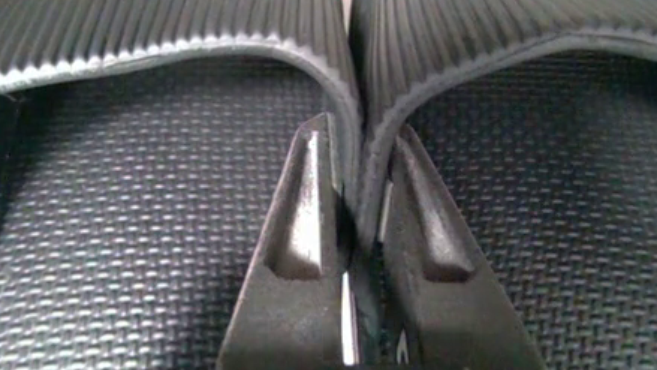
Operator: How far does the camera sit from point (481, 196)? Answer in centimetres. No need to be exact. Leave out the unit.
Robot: 14
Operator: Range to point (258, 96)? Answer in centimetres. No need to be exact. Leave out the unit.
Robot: 15
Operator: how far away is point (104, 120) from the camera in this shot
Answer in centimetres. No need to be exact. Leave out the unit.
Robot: 14
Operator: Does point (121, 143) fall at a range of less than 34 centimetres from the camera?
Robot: Yes
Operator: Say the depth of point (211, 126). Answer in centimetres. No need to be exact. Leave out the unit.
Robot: 14
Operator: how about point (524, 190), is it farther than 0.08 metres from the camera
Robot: Yes
